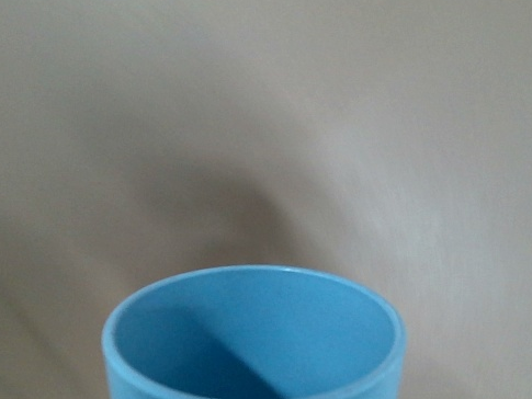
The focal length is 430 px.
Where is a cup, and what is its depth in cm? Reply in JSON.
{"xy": [253, 374], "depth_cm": 15.4}
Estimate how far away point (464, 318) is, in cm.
25.1
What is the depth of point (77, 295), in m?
0.262
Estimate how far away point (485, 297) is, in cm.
24.9
